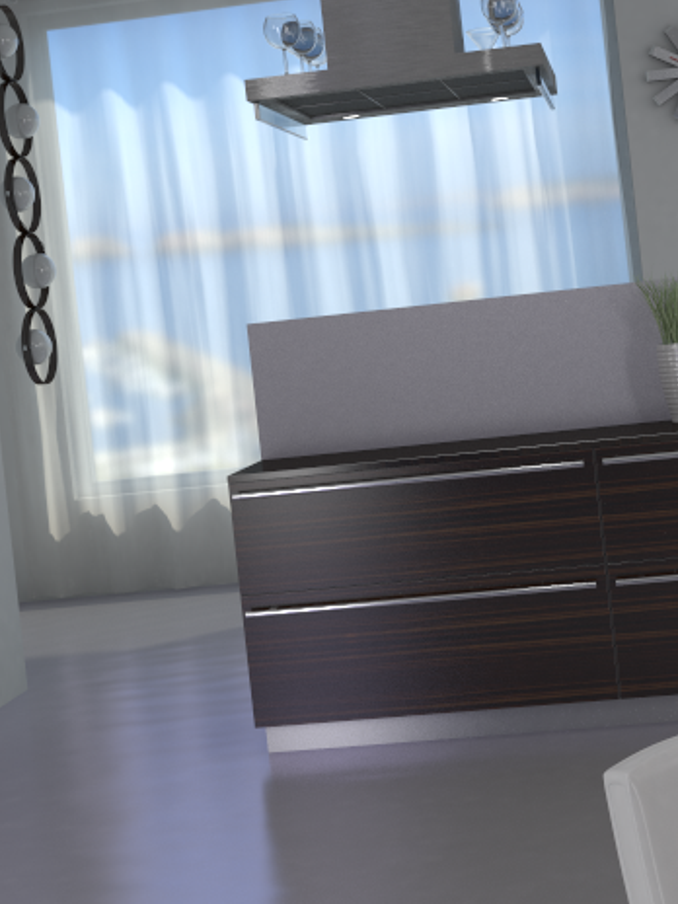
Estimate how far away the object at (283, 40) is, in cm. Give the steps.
Edge pixels: (287, 15), (287, 74)
True span ≈ 20.1 cm
Span in pixels = 74 - 15 = 59 px
Focal length ≈ 1730 px
Depth = focal length * true span / span in pixels = 1730 * 20.1 / 59 = 589.4 cm
